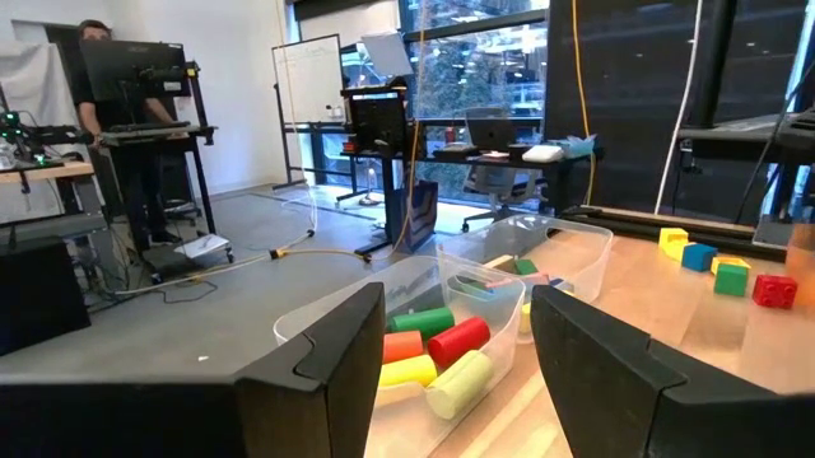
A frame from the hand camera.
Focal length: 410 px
<question>Where does the orange cylinder seen at [403, 342] sit laterally compared with the fingertips? In m, please.</question>
<answer>0.018 left</answer>
<question>I need to center on the red cylinder block seen at [465, 337]. Shift left or right?</question>
<answer>right</answer>
<question>In 3D, how far are the fingertips from the green cylinder seen at [431, 322]? In m, please.</question>
<answer>0.308</answer>
<question>How far forward along the approach axis does the orange cylinder seen at [403, 342] sit relative to the gripper's fingertips? In m, please.</question>
<answer>0.226</answer>
<question>Give the vertical distance between the gripper's pointing direction and the red cylinder block seen at [465, 337] in the hand-mounted camera view. In m, please.</question>
<answer>0.169 down</answer>
<question>How far does the arm still need to advance before the fingertips are even with the red cylinder block seen at [465, 337]? In m, please.</question>
<answer>0.234</answer>
